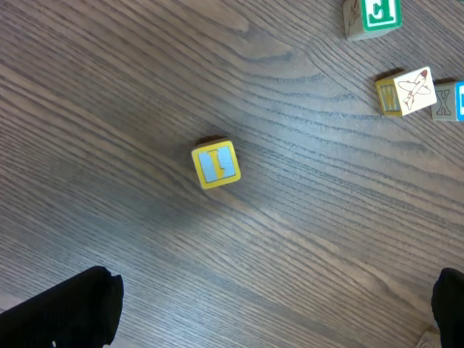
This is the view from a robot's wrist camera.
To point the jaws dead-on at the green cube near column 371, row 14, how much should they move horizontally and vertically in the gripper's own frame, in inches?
right by 3.0 inches / up by 3.0 inches
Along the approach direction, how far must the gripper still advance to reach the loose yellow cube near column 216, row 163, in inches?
approx. 5.3 inches
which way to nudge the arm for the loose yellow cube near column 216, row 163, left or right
left
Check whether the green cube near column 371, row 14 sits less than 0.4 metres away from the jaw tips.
yep
